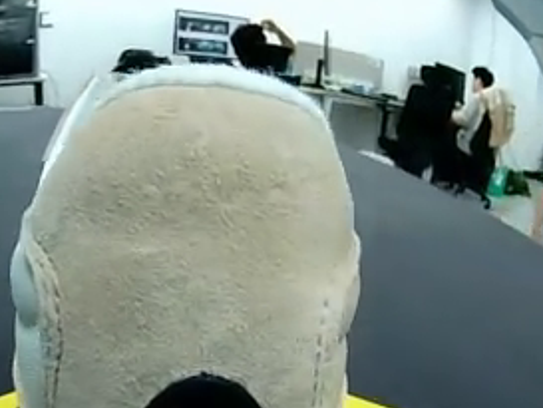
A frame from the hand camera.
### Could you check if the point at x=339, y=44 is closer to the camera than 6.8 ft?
No

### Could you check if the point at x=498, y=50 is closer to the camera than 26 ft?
Yes

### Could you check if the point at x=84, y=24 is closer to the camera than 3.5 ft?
No

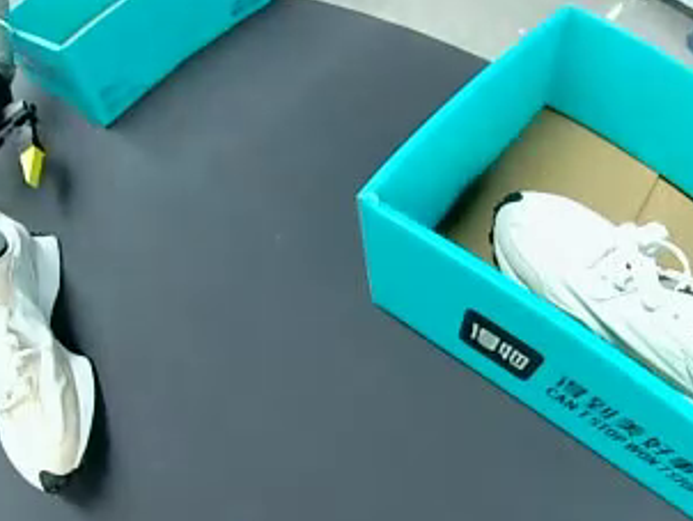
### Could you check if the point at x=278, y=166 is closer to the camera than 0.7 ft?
No

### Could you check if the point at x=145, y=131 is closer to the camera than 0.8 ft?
No

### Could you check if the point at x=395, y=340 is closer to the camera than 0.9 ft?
No

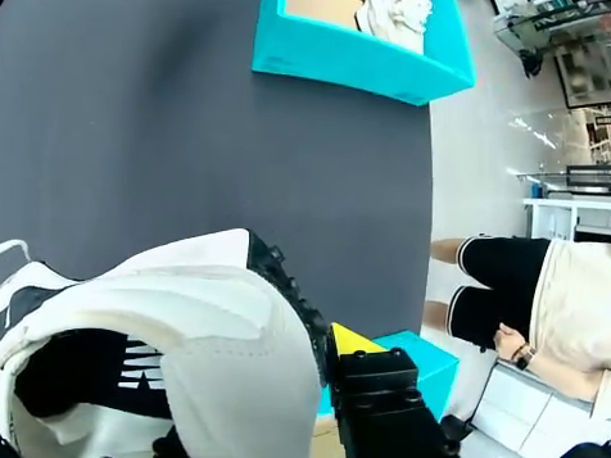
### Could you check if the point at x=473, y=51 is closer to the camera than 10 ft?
Yes

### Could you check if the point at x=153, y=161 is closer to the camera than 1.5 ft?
Yes

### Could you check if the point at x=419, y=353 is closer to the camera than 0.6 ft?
No

